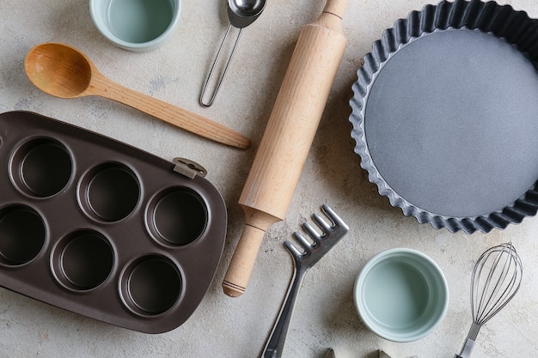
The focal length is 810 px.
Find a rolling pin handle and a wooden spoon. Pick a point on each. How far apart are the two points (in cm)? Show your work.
Rolling pin handle: pixel (247, 251), depth ≈ 84.0 cm
Wooden spoon: pixel (88, 81), depth ≈ 88.6 cm
Gap in the image plane ≈ 25.3 cm
Depth gap = 88.6 - 84.0 = 4.6 cm
Distance = √(gap in the image plane² + depth gap²) = √(25.3² + 4.6²) = 25.7 cm
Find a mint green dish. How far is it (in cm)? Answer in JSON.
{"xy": [401, 294], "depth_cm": 86.8}
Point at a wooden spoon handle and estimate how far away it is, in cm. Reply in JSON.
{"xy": [168, 112], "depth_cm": 88.0}
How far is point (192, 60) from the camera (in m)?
0.91
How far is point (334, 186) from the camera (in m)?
0.89
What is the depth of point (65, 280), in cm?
85.0
